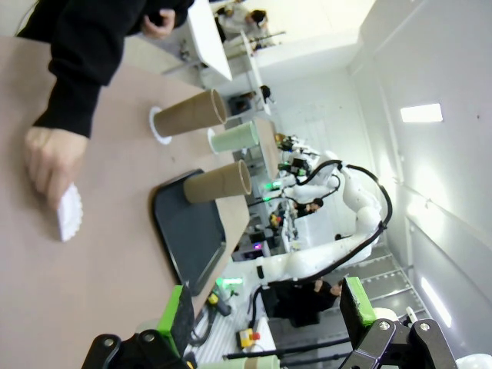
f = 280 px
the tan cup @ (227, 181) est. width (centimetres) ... 6.7
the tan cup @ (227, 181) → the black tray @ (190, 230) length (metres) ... 0.156
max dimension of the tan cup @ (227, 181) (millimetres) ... 170
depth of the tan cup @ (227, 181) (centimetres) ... 66.3
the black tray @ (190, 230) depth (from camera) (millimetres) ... 687
